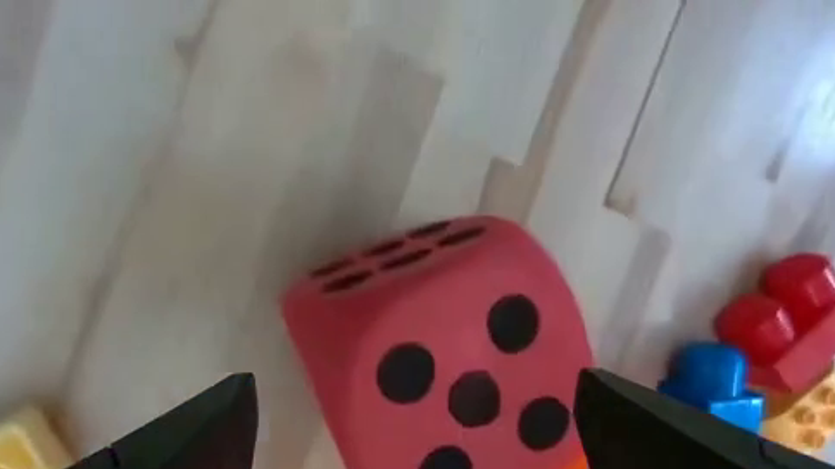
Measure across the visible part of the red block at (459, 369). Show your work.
Real size ≈ 7.8 cm
Edge pixels: (328, 424), (581, 318)
Size in the image = √((581 − 328)² + (424 − 318)²) = 274 px
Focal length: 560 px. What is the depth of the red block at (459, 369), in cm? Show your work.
Depth = focal length × real size / size in the image = 560 × 7.8 / 274 = 15.9 cm
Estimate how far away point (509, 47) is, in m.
0.22
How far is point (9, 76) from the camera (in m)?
0.18
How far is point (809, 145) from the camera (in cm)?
27.0
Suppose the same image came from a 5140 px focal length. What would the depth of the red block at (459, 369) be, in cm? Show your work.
Depth = focal length × real size / size in the image = 5140 × 7.8 / 274 = 146.3 cm
